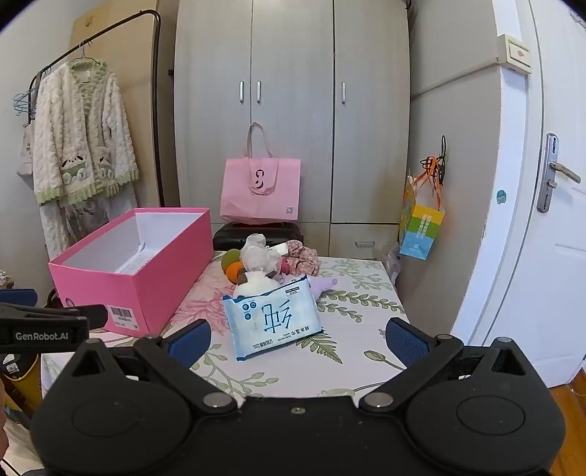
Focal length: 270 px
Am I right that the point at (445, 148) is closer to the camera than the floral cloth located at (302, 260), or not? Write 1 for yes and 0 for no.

0

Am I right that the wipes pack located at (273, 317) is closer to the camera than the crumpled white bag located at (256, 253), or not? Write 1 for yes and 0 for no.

1

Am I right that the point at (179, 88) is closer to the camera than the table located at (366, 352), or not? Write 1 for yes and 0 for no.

0

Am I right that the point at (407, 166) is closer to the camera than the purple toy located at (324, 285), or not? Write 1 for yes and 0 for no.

0

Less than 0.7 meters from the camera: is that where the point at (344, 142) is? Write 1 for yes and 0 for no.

0

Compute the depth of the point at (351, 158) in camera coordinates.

44.4 inches.

